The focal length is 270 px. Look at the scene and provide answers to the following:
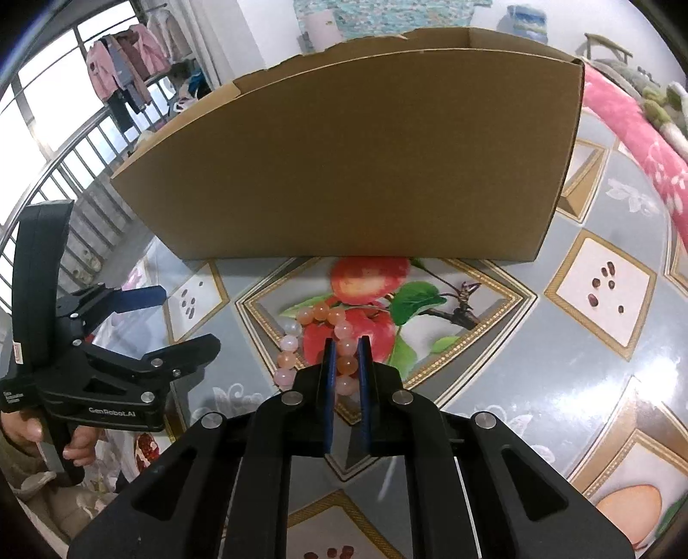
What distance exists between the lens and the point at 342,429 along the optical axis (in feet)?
0.44

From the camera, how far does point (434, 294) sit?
166 millimetres

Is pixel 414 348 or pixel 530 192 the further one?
pixel 414 348

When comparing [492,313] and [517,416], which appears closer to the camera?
[517,416]

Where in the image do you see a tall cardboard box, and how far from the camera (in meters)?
[356,158], 0.118 meters

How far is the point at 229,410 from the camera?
0.16 m

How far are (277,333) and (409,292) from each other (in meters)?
0.10

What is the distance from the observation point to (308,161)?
0.12m

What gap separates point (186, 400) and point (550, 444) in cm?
25.2

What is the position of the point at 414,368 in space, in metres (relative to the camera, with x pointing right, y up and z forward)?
(0.036, -0.049, 0.144)

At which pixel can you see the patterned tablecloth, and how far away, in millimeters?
[494,387], 124 millimeters

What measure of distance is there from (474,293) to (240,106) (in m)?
0.17

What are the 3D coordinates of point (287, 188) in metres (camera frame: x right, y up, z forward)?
(-0.037, 0.055, 0.144)

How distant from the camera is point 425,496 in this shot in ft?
0.13

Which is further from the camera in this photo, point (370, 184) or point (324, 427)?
point (370, 184)

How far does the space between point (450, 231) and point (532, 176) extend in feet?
0.20

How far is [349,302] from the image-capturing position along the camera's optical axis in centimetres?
18.0

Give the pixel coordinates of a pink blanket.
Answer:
[632,128]

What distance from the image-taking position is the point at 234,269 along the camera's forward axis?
0.758ft

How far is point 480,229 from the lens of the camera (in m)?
0.14
